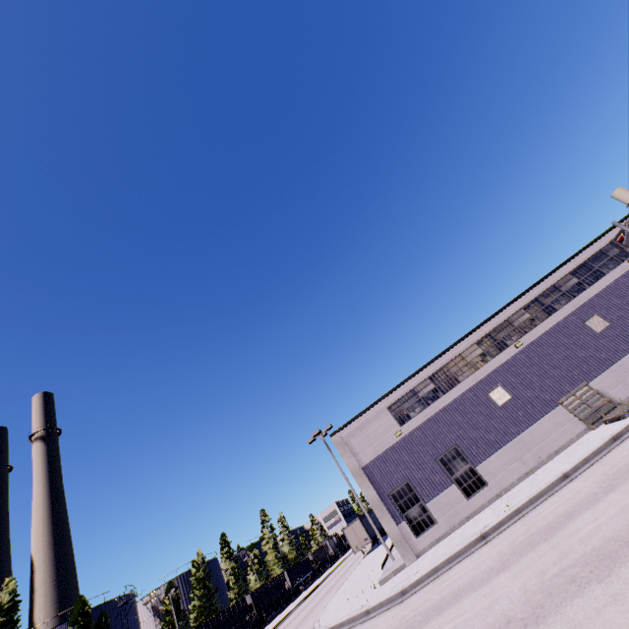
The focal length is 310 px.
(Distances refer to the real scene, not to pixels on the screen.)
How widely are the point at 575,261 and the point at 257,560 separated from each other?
80718mm

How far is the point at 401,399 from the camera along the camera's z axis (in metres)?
20.8

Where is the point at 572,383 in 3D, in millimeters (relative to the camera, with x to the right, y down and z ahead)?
(14868, 3993, 18125)

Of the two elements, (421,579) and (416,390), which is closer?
(421,579)

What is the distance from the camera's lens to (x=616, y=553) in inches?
252

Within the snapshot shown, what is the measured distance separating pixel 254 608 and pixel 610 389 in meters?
51.3

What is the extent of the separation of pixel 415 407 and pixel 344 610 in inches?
469

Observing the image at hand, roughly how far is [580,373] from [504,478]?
7494 mm

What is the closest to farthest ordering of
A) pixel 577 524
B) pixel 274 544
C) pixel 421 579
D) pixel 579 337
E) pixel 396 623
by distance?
pixel 577 524
pixel 396 623
pixel 421 579
pixel 579 337
pixel 274 544

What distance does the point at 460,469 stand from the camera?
18.2 meters

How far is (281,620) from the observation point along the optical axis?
3597 cm

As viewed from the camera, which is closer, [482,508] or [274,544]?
[482,508]

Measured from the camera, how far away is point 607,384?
17578mm

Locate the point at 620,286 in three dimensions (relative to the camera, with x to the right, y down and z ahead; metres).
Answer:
(19.00, -1.74, 19.52)

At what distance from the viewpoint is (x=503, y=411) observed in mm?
18594

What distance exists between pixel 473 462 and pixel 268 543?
7957 centimetres

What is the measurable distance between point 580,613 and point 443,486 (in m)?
13.4

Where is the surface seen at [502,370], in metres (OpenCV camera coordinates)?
(11.71, 3.45, 19.56)

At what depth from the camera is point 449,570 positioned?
12.6 m

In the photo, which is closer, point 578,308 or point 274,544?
point 578,308

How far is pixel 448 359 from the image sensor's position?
20.8m

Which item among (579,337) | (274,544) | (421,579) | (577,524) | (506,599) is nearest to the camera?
(506,599)

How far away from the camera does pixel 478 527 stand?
14406 mm
